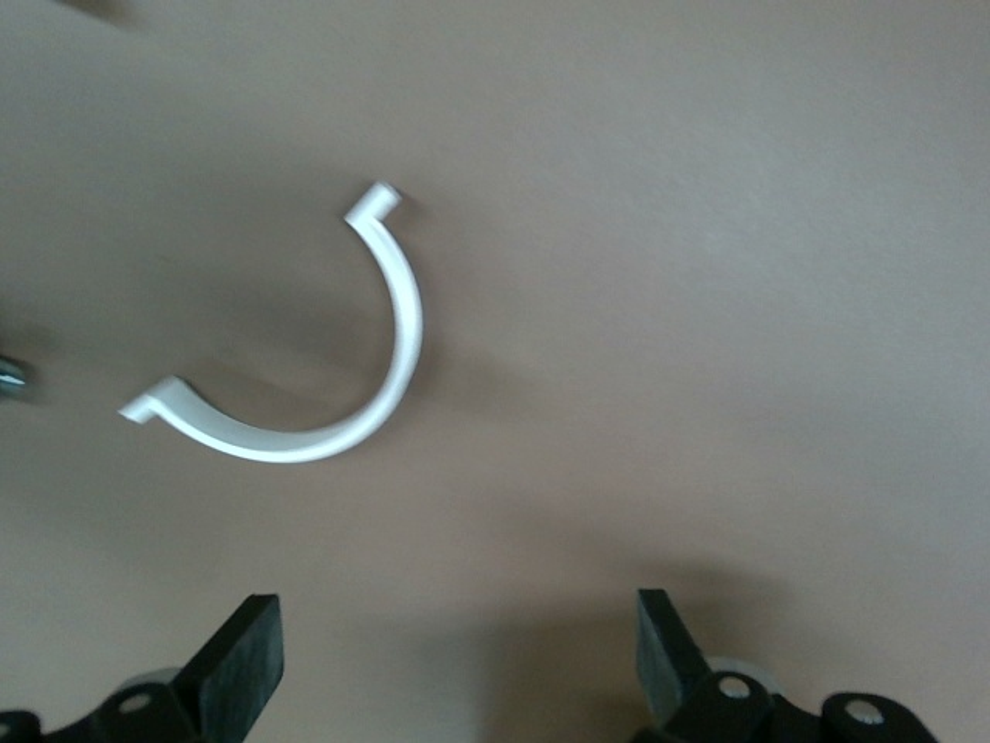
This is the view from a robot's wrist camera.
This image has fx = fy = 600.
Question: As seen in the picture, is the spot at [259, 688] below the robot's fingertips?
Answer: Yes.

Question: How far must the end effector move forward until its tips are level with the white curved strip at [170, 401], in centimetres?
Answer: Around 17.4cm to go.

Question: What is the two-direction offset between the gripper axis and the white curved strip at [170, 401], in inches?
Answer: Shift 6.9in to the left and 1.3in up.

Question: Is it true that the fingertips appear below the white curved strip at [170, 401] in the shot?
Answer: Yes.

